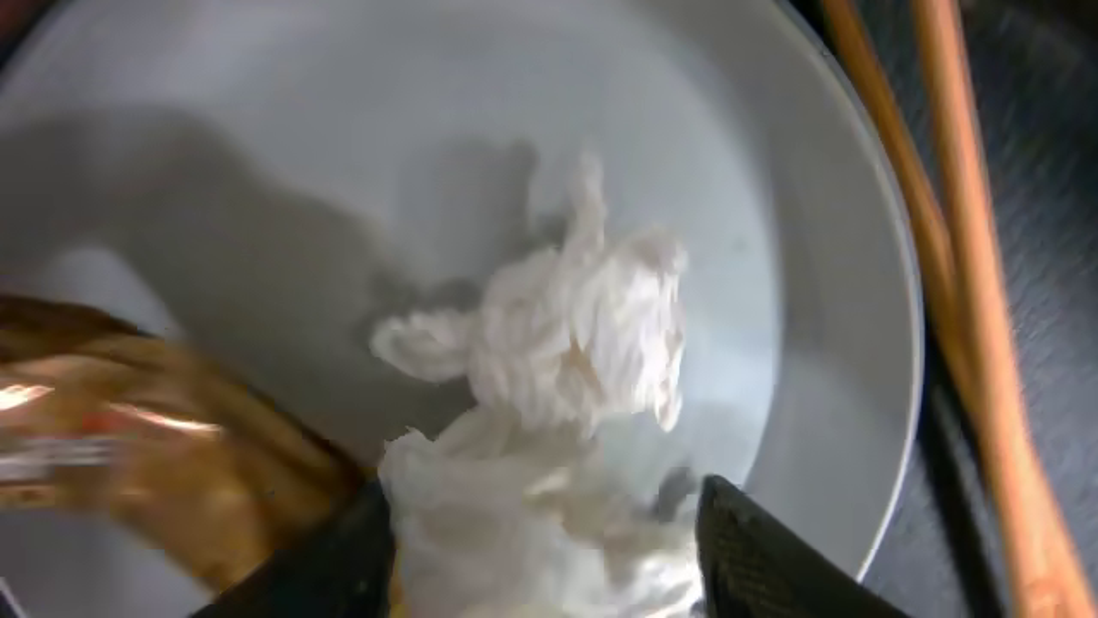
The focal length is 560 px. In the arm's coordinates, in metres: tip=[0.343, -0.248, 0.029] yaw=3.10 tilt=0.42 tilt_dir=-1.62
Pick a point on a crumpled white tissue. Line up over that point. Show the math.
Crumpled white tissue: pixel (567, 368)
Spot straight below the gripper: (545, 486)
Gap right in the image ≈ 0.004 m
Gap up in the image ≈ 0.021 m
Image right, in the arm's axes = (cos(yaw), sin(yaw)) = (cos(3.10), sin(3.10)) = (-0.999, 0.042)
Image up, in the arm's axes = (-sin(yaw), cos(yaw)) = (-0.042, -0.999)
Move = gap right · image right + gap up · image up = 0.004 · (-0.999, 0.042) + 0.021 · (-0.042, -0.999) = (-0.005, -0.021) m
Target = tip + move = (0.343, -0.248) + (-0.005, -0.021) = (0.338, -0.269) m
Length of the move = √((-0.005)² + (-0.021)²) = 0.022 m
Already lined up (within 0.02 m)? 0.022 ≥ 0.02, so no
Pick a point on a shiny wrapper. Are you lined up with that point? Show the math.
Shiny wrapper: pixel (139, 448)
Spot straight below the gripper: (545, 486)
Gap right in the image ≈ -0.078 m
Gap up in the image ≈ 0.006 m
Image right, in the arm's axes = (cos(yaw), sin(yaw)) = (cos(3.10), sin(3.10)) = (-0.999, 0.042)
Image up, in the arm's axes = (-sin(yaw), cos(yaw)) = (-0.042, -0.999)
Move = gap right · image right + gap up · image up = -0.078 · (-0.999, 0.042) + 0.006 · (-0.042, -0.999) = (0.078, -0.009) m
Target = tip + move = (0.343, -0.248) + (0.078, -0.009) = (0.421, -0.257) m
Length of the move = √(0.078² + (-0.009)²) = 0.079 m
Lined up (within 0.02 m)? 0.079 ≥ 0.02, so no
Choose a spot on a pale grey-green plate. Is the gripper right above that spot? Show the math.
Pale grey-green plate: pixel (772, 206)
Spot straight below the gripper: (545, 486)
Gap right in the image ≈ 0.052 m
Gap up in the image ≈ 0.057 m
Image right, in the arm's axes = (cos(yaw), sin(yaw)) = (cos(3.10), sin(3.10)) = (-0.999, 0.042)
Image up, in the arm's axes = (-sin(yaw), cos(yaw)) = (-0.042, -0.999)
Move = gap right · image right + gap up · image up = 0.052 · (-0.999, 0.042) + 0.057 · (-0.042, -0.999) = (-0.054, -0.055) m
Target = tip + move = (0.343, -0.248) + (-0.054, -0.055) = (0.289, -0.303) m
Length of the move = √((-0.054)² + (-0.055)²) = 0.077 m
Lined up (within 0.02 m)? 0.077 ≥ 0.02, so no
